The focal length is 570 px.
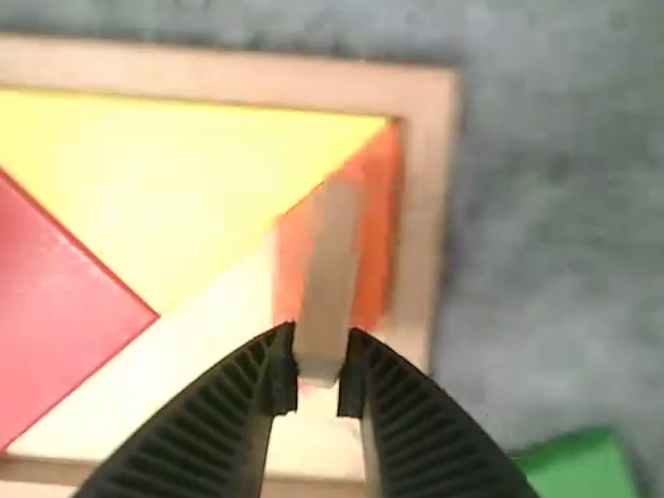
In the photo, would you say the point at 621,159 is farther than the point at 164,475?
Yes

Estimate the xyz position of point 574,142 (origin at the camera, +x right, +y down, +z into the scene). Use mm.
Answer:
(54, -24, 129)

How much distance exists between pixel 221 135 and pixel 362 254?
0.04m

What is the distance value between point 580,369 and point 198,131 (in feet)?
0.37

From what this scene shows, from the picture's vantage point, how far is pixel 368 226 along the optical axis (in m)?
0.13

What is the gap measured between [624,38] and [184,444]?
0.384 feet

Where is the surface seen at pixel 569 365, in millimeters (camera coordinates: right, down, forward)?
(61, 30, 149)

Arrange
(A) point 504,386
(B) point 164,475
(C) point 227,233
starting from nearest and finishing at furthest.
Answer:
(B) point 164,475 < (C) point 227,233 < (A) point 504,386

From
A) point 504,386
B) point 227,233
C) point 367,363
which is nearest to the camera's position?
point 367,363

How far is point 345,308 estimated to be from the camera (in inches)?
4.18

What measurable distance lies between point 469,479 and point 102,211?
0.09m

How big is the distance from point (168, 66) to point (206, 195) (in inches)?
1.08

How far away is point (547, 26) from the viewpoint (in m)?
0.12

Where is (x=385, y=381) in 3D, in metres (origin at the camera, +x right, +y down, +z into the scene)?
(0.010, 0.024, 0.104)

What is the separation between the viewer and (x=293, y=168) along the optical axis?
4.88 inches

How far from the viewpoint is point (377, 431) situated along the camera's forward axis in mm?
93

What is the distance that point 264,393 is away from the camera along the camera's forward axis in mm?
104

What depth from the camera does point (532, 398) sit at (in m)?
0.15

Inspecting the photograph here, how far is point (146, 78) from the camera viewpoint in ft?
0.39

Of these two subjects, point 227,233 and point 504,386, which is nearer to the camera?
point 227,233

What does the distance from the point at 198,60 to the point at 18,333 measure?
7.9cm

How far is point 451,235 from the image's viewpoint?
13.8 cm
